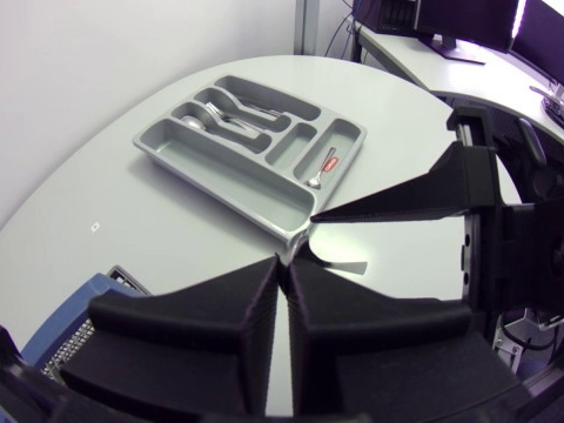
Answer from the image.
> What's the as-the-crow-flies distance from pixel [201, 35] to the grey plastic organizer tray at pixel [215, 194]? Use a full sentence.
The grey plastic organizer tray at pixel [215, 194] lies at a distance from pixel [201, 35] of about 60.0 cm.
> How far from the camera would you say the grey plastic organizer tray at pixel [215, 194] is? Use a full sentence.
The camera sees the grey plastic organizer tray at pixel [215, 194] at a depth of 37.2 cm.
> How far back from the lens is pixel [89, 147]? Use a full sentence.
As far as I can tell, pixel [89, 147] is 50.7 cm from the camera.
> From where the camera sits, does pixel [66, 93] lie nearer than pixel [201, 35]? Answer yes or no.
Yes.
